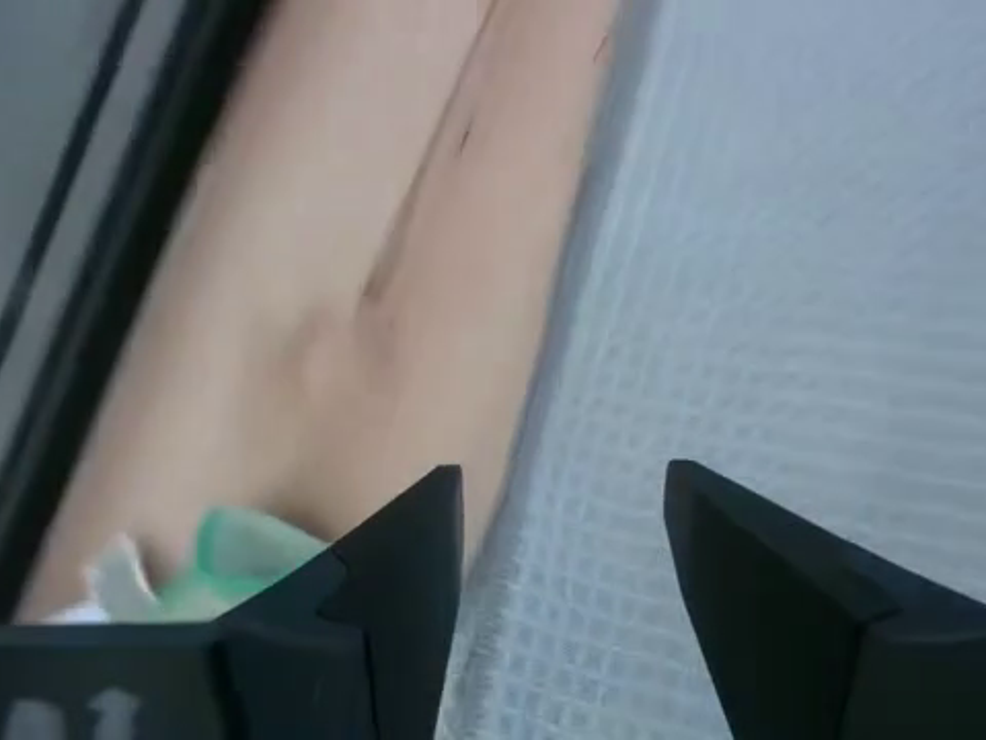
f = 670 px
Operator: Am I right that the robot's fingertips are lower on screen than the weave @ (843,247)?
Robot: Yes.
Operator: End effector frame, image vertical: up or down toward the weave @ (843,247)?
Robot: The answer is up.
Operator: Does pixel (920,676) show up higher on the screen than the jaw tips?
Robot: No.
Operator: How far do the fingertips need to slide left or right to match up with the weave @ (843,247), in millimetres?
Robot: About 83 mm to the right.
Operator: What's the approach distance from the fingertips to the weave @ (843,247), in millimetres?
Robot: Something like 84 mm.
